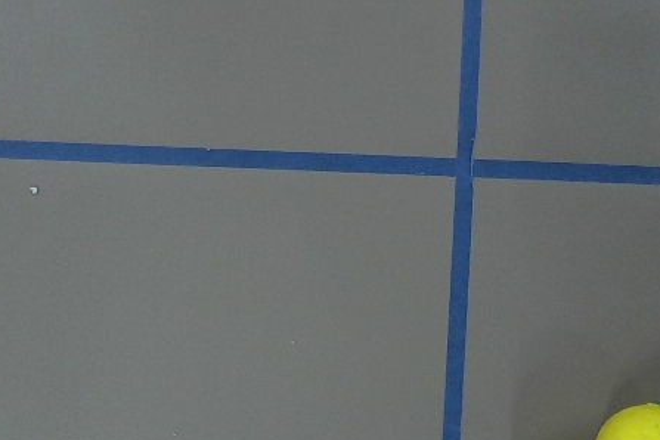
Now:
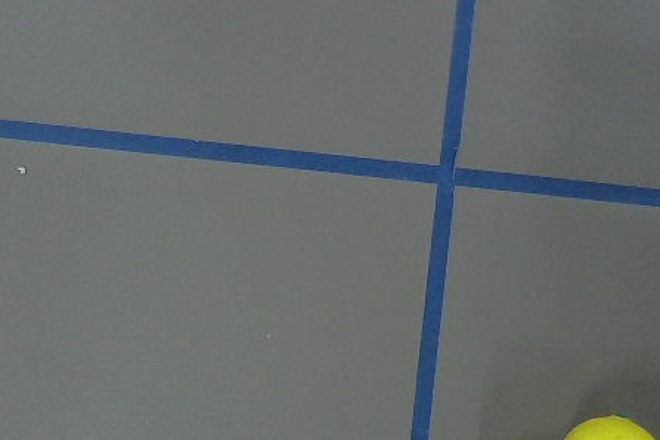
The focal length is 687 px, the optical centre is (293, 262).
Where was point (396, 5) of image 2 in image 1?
out of view
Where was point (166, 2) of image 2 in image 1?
[168, 10]
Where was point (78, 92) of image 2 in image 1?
[86, 107]
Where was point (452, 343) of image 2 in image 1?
[479, 338]
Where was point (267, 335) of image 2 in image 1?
[291, 341]
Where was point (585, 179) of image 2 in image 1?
[606, 163]
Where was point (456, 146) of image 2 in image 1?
[473, 137]
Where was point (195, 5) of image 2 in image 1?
[198, 11]
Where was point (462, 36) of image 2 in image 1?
[472, 24]
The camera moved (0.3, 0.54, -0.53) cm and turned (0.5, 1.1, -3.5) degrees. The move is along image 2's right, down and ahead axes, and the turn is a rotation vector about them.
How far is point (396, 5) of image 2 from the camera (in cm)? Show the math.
In image 1: out of view, so can't triangulate
Estimated depth ≈ 37.2 cm
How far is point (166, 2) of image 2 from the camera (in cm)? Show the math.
In image 1: (168, 10)
Lens distortion: small
Without the rotation = (168, 10) rotated by (-0.5, -1.1, 3.5) degrees = (170, 8)
Shift in y = 8 - 2 = 6 px, too small to triangulate
Estimated depth ≈ 37.1 cm
